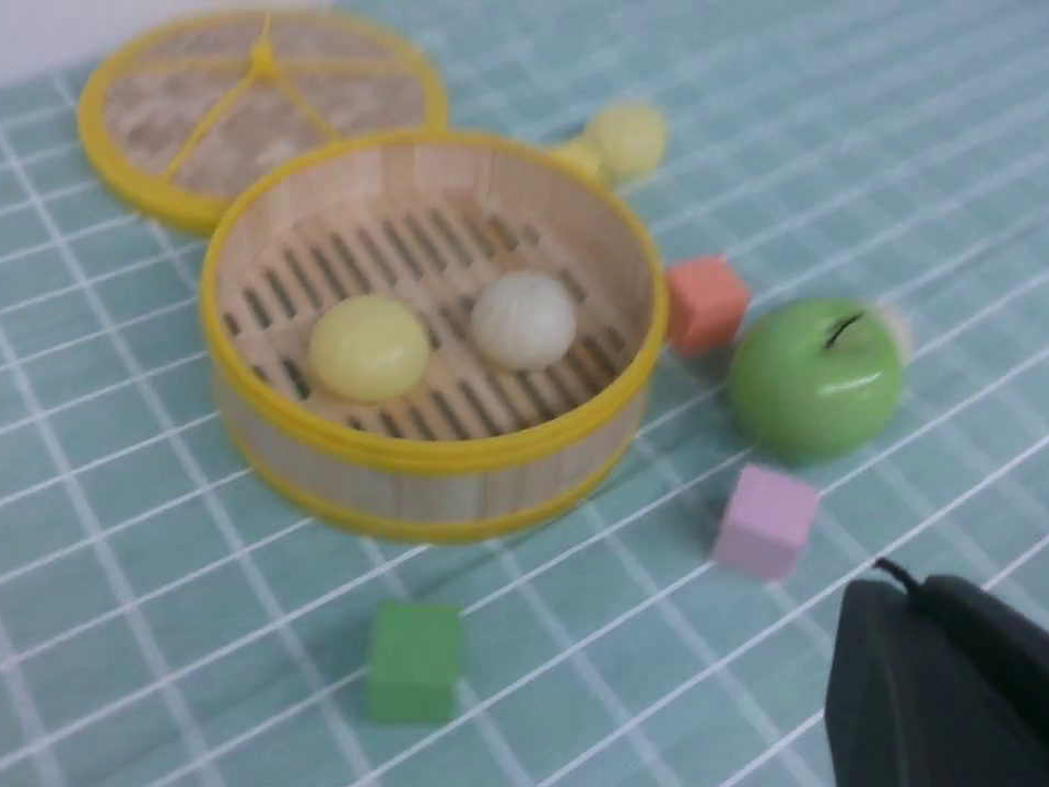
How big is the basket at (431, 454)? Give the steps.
Real span: about 20.0 cm
Edges: (211, 356), (666, 318)
Span in pixels = sqrt((666 - 211)^2 + (356 - 318)^2) = 457 px
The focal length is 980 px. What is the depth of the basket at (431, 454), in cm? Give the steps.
Distance = focal length * real span / span in pixels = 980 * 20.0 / 457 = 42.9 cm
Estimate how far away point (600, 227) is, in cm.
51.0
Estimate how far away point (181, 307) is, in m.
0.524
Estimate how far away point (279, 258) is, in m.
0.515
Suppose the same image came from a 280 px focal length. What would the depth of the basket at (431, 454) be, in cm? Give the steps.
Distance = focal length * real span / span in pixels = 280 * 20.0 / 457 = 12.3 cm
